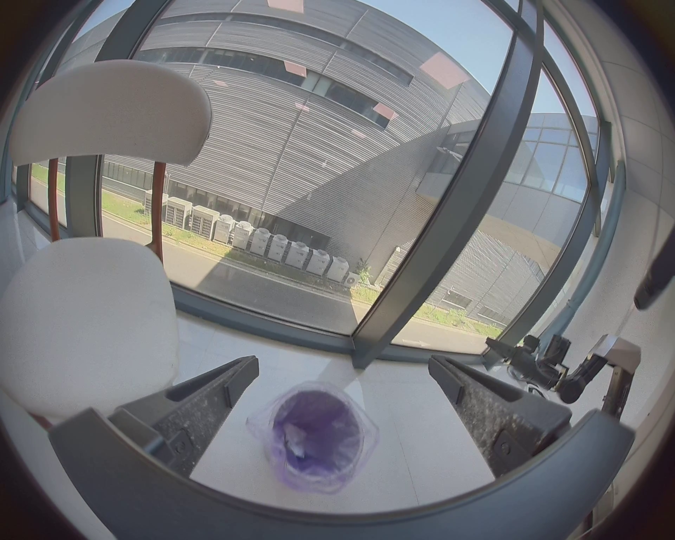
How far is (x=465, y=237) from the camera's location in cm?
49.4

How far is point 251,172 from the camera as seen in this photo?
20.17 inches

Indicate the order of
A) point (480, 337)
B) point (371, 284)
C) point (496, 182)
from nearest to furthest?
point (496, 182)
point (371, 284)
point (480, 337)

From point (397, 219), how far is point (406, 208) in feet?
0.177

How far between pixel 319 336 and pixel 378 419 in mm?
442

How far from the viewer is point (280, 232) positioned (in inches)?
24.61

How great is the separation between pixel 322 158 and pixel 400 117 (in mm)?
298

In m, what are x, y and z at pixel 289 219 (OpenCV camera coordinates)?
(-0.169, -0.176, 0.607)

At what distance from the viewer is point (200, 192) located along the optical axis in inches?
19.96

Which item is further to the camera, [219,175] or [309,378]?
[309,378]

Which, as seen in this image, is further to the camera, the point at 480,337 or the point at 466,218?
the point at 480,337

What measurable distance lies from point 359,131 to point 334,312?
2.349 ft

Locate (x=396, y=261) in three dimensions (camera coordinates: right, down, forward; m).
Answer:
(0.232, -0.040, 0.718)

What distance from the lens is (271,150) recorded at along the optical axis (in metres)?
0.492

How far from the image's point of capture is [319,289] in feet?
2.481

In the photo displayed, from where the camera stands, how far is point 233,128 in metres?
0.435

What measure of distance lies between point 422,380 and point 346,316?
1.916 ft

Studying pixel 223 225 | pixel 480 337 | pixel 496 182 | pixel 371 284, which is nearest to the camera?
pixel 496 182

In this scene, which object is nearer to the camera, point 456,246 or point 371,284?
point 456,246

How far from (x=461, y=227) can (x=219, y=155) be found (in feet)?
2.611

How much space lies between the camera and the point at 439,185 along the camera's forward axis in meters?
0.567

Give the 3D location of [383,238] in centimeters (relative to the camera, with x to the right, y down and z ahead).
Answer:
(16.9, -12.2, 67.3)

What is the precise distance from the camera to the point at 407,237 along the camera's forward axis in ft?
2.213
